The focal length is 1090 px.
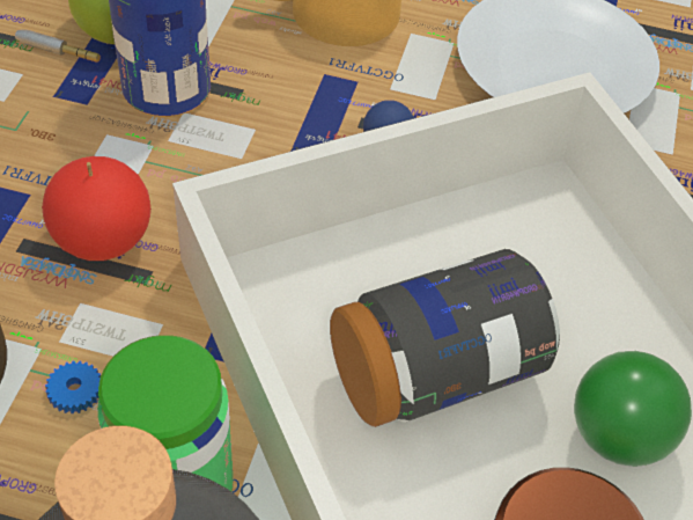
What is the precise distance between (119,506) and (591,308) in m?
0.488

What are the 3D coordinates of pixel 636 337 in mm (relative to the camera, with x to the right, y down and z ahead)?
(188, 50, 705)

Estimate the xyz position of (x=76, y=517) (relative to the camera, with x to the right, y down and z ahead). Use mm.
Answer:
(-69, 66, 281)

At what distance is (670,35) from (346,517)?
0.515m

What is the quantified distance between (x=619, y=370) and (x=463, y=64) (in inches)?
12.39

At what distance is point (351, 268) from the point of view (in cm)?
72.9

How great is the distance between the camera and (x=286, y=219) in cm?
72.4

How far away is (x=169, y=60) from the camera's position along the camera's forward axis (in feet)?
2.514

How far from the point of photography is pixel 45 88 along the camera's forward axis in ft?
2.704

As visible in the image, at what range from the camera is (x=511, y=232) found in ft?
2.478

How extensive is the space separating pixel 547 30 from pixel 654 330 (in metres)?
0.299

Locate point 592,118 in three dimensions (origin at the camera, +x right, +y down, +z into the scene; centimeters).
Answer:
(17.0, -9.7, 74.8)

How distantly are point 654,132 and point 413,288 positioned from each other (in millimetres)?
306

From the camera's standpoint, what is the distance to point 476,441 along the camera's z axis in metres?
0.651

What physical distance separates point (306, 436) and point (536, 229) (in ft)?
0.884

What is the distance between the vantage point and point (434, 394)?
613 mm

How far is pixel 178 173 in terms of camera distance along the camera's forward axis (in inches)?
30.63

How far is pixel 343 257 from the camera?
734 mm
